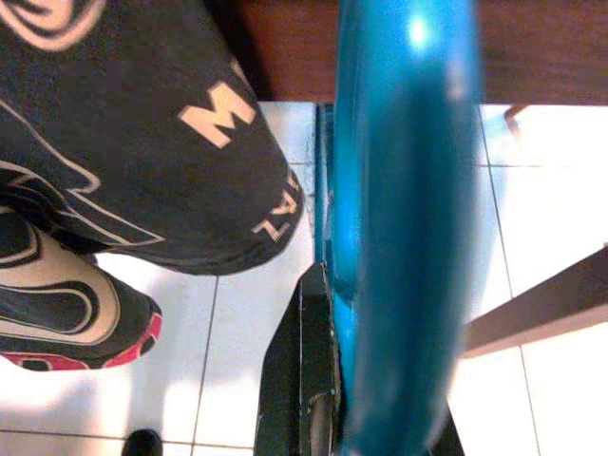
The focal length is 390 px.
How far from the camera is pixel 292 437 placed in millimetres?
60

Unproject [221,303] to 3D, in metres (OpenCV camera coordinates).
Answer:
(-0.148, 0.151, 0.689)

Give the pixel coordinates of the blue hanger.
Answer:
(403, 190)

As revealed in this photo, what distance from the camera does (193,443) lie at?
59.1cm

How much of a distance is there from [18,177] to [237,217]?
6.7 cm

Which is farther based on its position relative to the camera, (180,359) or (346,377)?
(180,359)

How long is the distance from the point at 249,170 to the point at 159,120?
0.114 feet

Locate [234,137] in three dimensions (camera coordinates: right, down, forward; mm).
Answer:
(-20, -23, 107)

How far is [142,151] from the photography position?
9.7 centimetres

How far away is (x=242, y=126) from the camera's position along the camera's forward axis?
10.6 cm

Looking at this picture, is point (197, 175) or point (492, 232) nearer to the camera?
point (197, 175)

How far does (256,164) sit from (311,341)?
0.066 m

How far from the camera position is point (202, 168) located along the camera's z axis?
0.358ft

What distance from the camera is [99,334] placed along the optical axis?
18.2cm

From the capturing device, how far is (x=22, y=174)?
0.114 metres

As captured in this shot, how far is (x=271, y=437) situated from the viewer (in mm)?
60

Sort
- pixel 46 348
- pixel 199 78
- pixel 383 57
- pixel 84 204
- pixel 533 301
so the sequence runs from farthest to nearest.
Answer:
pixel 533 301 > pixel 46 348 > pixel 84 204 > pixel 199 78 > pixel 383 57

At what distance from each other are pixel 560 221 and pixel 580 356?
24.4cm
